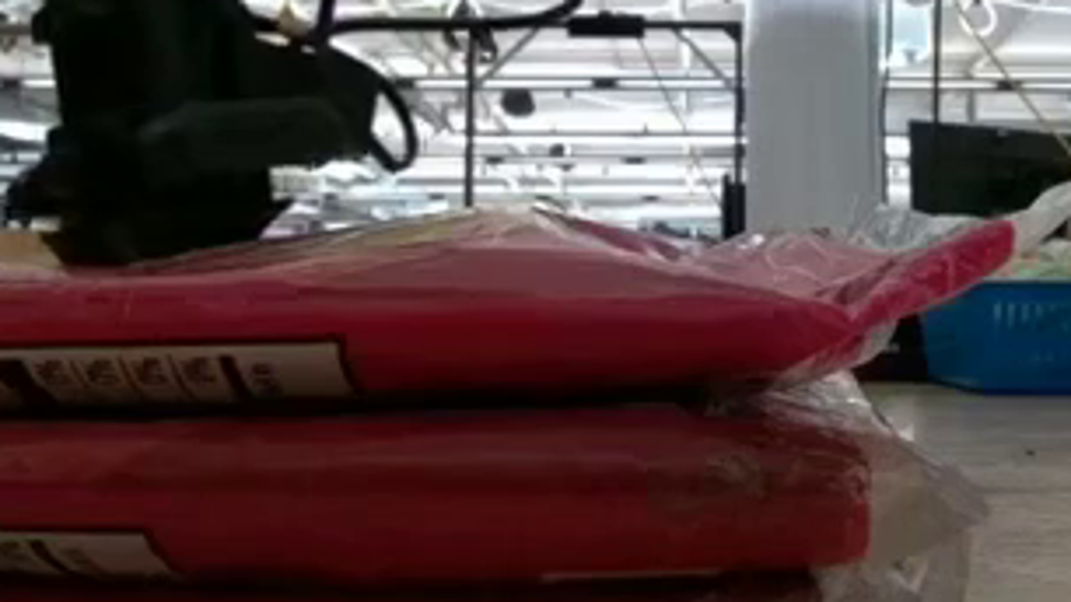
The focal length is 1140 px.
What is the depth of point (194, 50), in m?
0.397
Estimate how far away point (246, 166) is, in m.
0.339
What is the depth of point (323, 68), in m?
0.432
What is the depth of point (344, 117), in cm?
36.4
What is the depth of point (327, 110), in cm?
35.8
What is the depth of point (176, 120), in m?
0.327
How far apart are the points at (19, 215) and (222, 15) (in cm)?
12.0
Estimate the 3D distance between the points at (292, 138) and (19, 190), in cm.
16.0
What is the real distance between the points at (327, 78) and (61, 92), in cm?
8.8
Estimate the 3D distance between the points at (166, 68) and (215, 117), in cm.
7.1
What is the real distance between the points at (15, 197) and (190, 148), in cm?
16.2
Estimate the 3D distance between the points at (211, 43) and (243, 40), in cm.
1.1
